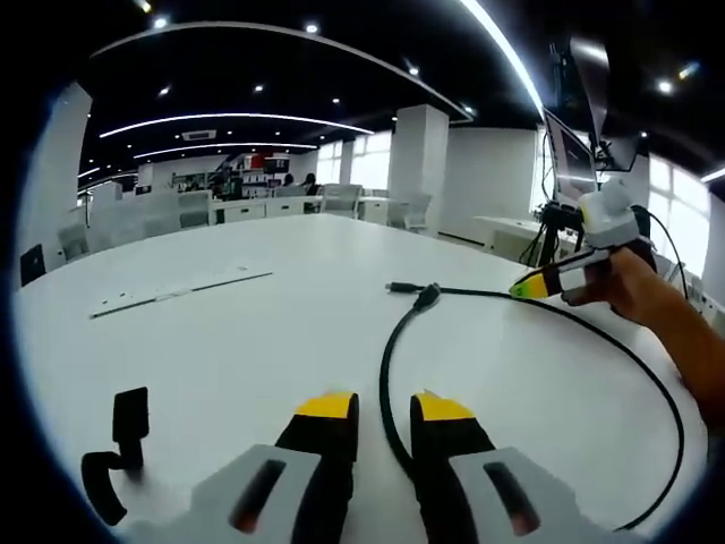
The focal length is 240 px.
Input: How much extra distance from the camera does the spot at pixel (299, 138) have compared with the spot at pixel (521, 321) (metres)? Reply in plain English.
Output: I'd say 5.64 m.
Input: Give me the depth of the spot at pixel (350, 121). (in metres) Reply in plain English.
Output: Somewhere near 5.03 m.
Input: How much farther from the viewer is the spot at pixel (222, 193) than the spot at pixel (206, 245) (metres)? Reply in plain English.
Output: Just about 4.04 m.
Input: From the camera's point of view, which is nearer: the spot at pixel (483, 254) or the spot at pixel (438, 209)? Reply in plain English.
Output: The spot at pixel (483, 254) is in front.
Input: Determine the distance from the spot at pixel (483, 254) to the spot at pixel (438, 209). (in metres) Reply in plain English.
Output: Roughly 4.28 m in a straight line.
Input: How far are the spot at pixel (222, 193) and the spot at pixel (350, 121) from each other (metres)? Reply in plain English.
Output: Around 3.59 m.
